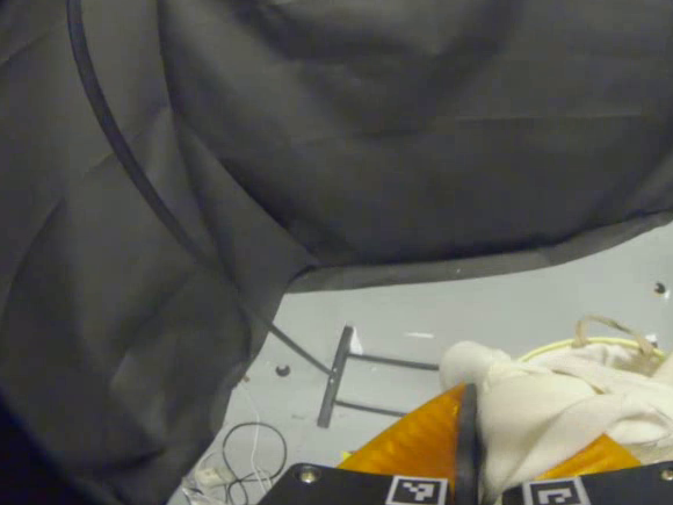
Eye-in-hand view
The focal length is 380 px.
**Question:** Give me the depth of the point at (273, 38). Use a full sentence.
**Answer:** The point at (273, 38) lies at roughly 72.3 centimetres from the camera.

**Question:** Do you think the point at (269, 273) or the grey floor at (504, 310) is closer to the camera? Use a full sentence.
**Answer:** Looking at the point at (269, 273) and the grey floor at (504, 310), what sits nearer the lens is the grey floor at (504, 310).

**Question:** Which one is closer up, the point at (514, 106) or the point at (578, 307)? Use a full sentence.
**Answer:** Comparing the point at (514, 106) and the point at (578, 307), the smaller distance from the camera belongs to the point at (514, 106).

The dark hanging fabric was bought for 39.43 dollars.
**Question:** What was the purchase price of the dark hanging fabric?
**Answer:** 39.43 dollars

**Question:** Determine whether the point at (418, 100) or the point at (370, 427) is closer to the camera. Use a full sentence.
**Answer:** Comparing how far the point at (418, 100) and the point at (370, 427) are from the camera, the nearer is the point at (418, 100).

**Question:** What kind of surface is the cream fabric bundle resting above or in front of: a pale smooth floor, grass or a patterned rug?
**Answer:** A pale smooth floor

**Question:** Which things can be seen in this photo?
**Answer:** There is dark hanging fabric, a black metal stand, some loose cables, a bundle of cream cloth, and a gripper with orange parts and printed markers.

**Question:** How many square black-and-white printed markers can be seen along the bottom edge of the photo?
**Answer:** There are two square markers.

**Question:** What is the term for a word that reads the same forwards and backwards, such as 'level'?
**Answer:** A palindrome

